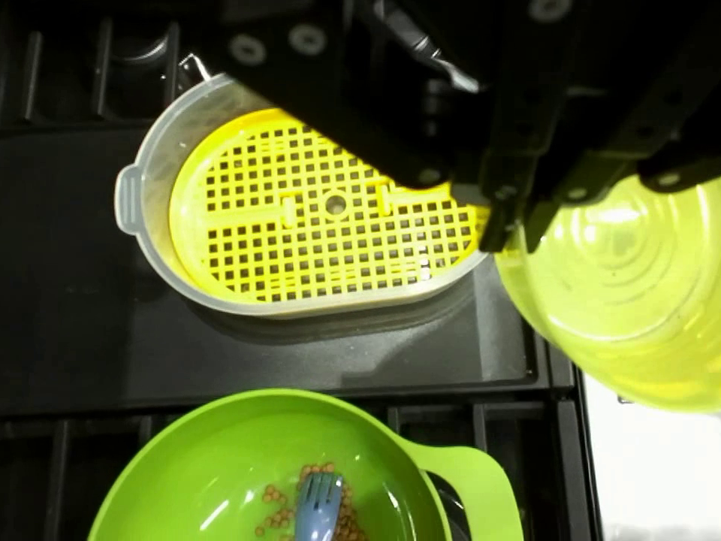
Question: does the camera sit more than 15 cm from pixel (202, 324)
Answer: yes

Question: Tell me how far it is between pixel (224, 382) and pixel (125, 293). (in centimeters)
Answer: approximately 8.8 cm

Question: How far is pixel (125, 293) from me, looking through this camera? (in centimeters)
Answer: approximately 35.7 cm

Question: Would pixel (191, 367) be more than 50 cm from the camera in this shot?
Answer: no

